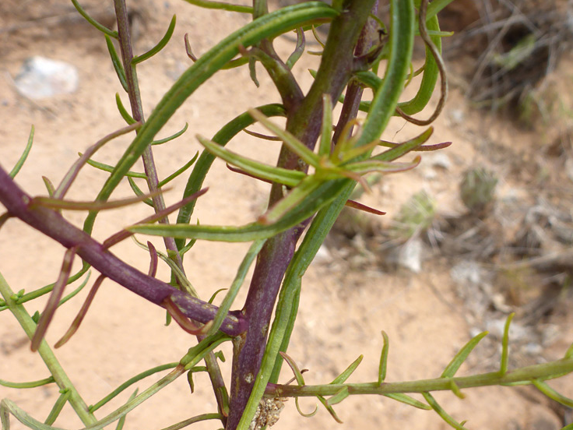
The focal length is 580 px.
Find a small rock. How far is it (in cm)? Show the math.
Location: (46, 78)
Opposite edges: (14, 79), (78, 77)
Span in pixels = √((78 - 14)² + (79 - 77)²) = 64 px
True span ≈ 5.3 cm
Distance from the camera = focal length · true span / span in pixels = 580 · 5.3 / 64 = 48.0 cm
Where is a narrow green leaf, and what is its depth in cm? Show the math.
Location: (202, 74)
Opposite edges: (83, 226), (317, 1)
Span in pixels = √((317 - 83)² + (226 - 1)²) = 325 px
True span ≈ 6.7 cm
Distance from the camera = focal length · true span / span in pixels = 580 · 6.7 / 325 = 12.0 cm
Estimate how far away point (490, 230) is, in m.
0.485
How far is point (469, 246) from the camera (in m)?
0.473
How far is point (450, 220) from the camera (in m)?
0.489
